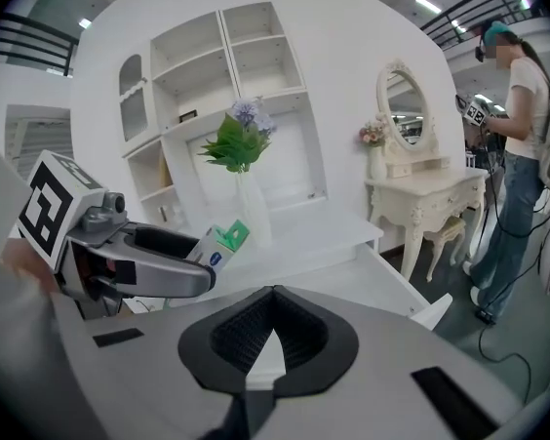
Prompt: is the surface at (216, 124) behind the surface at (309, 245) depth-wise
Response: Yes

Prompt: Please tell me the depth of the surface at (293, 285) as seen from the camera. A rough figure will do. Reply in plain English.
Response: The surface at (293, 285) has a depth from the camera of 17 inches.

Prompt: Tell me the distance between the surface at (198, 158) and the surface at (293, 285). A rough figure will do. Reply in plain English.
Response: Between the surface at (198, 158) and the surface at (293, 285), the distance is 34 inches.

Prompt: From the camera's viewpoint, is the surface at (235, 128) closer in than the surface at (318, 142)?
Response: Yes

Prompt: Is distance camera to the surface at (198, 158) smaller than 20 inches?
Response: No

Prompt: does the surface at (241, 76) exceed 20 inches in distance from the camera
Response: Yes

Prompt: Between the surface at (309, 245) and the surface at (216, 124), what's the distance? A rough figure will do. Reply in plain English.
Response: The actual distance between the surface at (309, 245) and the surface at (216, 124) is close to 29 inches.

